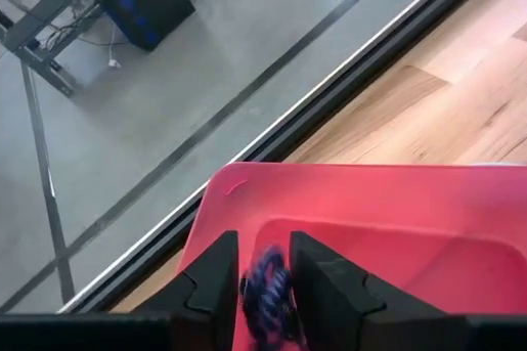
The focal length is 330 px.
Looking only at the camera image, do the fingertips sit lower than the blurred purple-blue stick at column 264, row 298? No.
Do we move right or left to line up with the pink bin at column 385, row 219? Right.
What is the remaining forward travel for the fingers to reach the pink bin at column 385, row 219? Approx. 10.1 centimeters.
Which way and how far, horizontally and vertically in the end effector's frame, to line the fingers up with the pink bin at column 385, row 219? 8.9 centimeters right; 3.9 centimeters down.
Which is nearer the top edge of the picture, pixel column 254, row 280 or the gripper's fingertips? The gripper's fingertips.
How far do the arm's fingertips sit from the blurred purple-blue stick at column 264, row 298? Approx. 1.8 centimeters.
